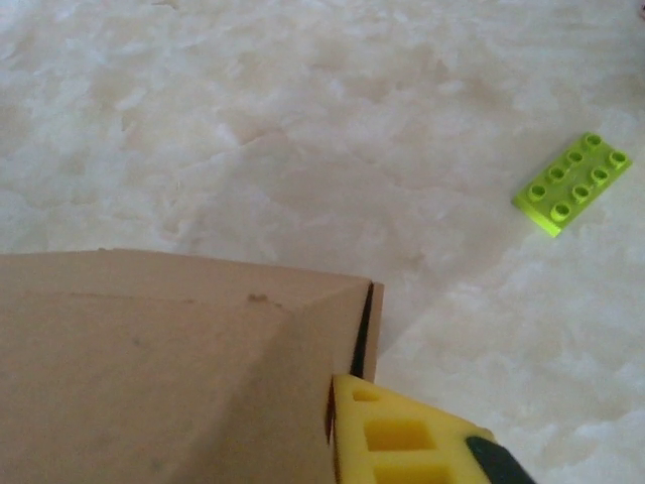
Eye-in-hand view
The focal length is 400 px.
Comparing how far the spot at (169, 132) and the spot at (314, 250) are from the camera, the nearer is the spot at (314, 250).
The spot at (397, 65) appears at a camera distance of 11.2 in.
From the viewpoint of this photo, the spot at (385, 305) is 8.7 in away.
Measured from the camera, the spot at (490, 229) is 9.0 in away.
Measured from the camera, the spot at (72, 41) is 13.3 in away.
The spot at (397, 65) and the spot at (490, 229) sit about 5.5 in from each other.
